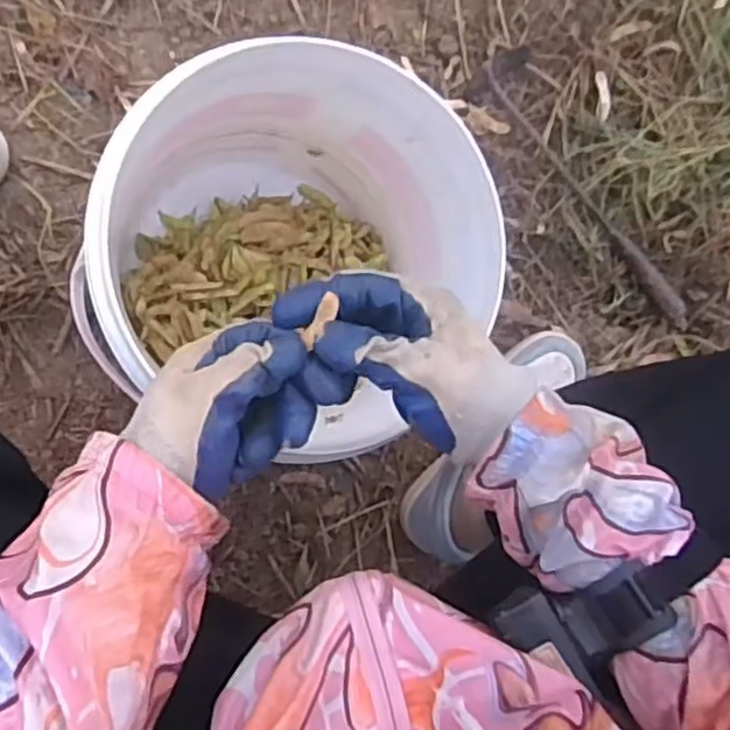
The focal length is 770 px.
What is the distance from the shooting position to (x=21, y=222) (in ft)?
2.232

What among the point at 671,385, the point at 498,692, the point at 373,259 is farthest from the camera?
the point at 373,259

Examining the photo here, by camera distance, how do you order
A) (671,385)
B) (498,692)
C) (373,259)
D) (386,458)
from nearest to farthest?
1. (498,692)
2. (671,385)
3. (373,259)
4. (386,458)

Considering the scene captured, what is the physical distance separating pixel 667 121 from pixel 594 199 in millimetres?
97

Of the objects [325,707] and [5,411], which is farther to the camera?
[5,411]

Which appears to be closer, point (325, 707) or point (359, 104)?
point (325, 707)

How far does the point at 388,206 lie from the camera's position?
655mm

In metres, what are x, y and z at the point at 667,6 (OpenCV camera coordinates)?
(0.292, -0.346, 0.746)

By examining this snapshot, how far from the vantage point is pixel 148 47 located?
71.7 cm

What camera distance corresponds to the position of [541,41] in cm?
75.3

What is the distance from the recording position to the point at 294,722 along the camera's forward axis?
0.378 metres

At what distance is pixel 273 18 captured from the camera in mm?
755

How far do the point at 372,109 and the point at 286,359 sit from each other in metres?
0.255

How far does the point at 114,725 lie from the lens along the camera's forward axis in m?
0.335

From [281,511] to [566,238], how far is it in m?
0.383

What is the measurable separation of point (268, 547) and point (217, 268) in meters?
0.257

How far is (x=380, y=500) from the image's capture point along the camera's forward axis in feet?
2.415

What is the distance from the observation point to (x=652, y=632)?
374 millimetres

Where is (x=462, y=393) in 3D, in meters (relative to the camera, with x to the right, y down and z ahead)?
(0.050, 0.015, 0.397)

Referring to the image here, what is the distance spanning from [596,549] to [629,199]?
0.479m

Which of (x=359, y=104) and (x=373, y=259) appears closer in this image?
(x=359, y=104)

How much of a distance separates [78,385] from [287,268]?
0.224 metres

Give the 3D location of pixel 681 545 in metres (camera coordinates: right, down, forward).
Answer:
(0.157, 0.089, 0.382)
